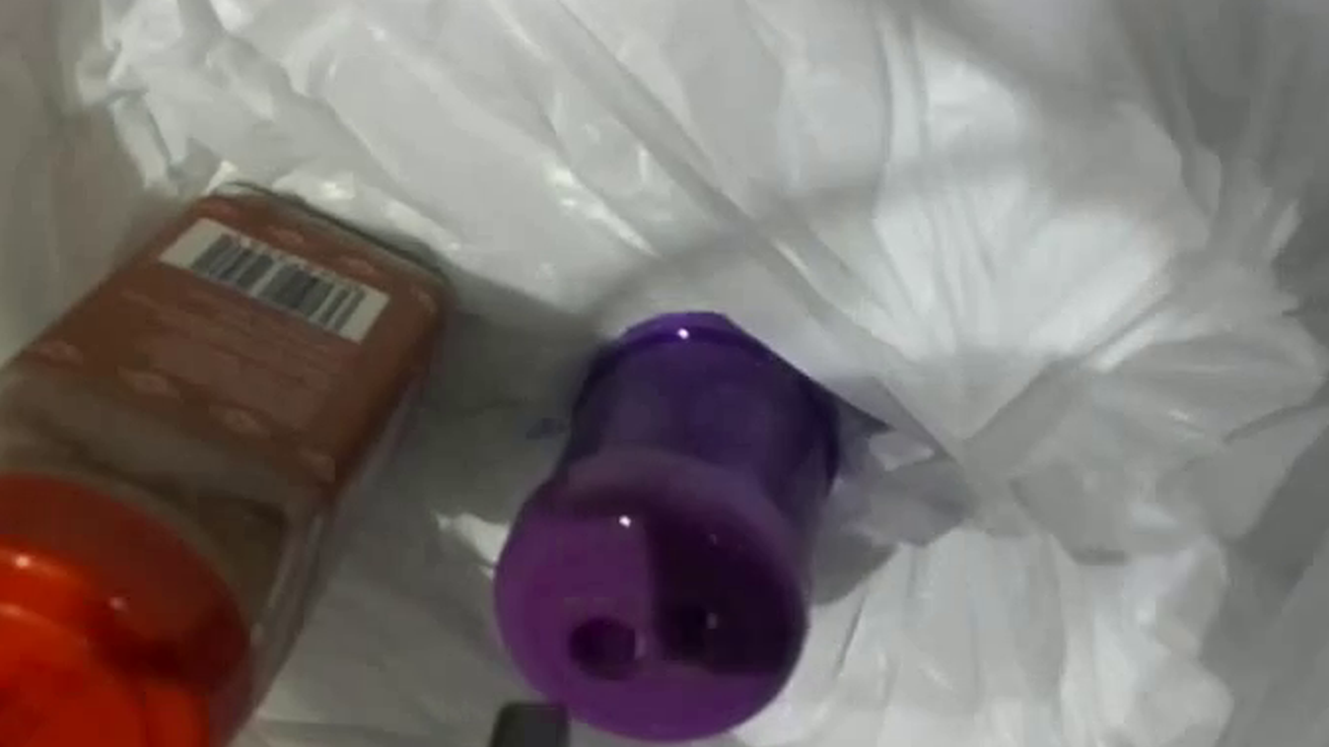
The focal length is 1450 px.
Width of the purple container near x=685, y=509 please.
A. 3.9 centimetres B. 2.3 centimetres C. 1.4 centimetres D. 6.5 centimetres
A
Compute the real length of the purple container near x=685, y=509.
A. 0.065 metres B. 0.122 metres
A
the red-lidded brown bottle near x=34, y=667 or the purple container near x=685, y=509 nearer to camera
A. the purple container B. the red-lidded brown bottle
B
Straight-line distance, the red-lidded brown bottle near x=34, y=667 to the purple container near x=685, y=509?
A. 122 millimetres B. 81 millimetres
B
